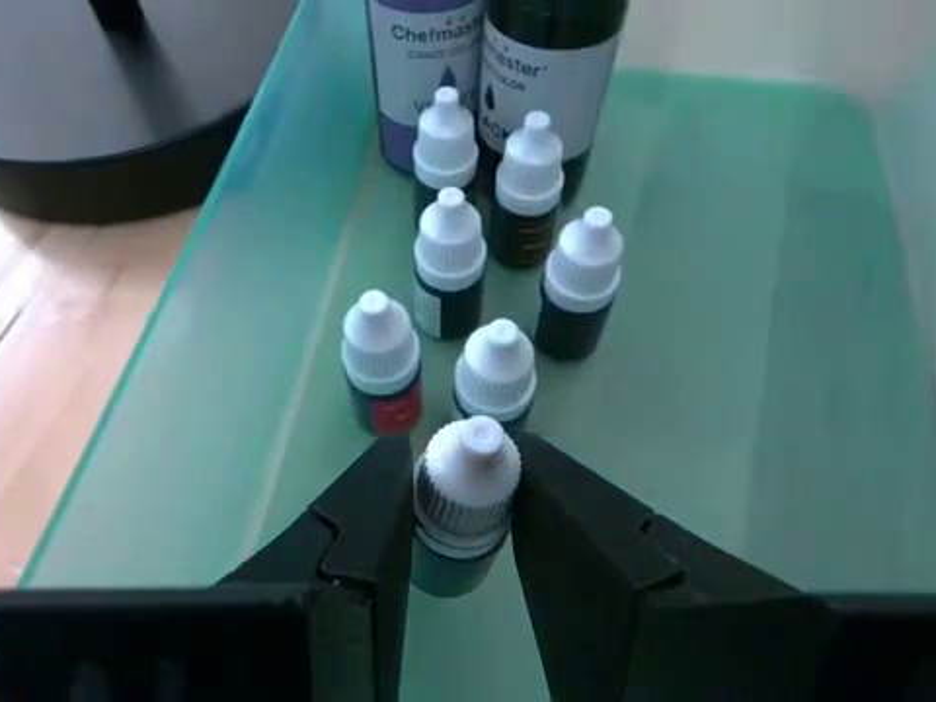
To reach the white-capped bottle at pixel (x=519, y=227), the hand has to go right.
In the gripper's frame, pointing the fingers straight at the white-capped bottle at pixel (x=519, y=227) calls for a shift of 0.019 meters to the right and 0.029 meters up.
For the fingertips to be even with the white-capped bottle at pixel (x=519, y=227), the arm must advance 0.081 meters.
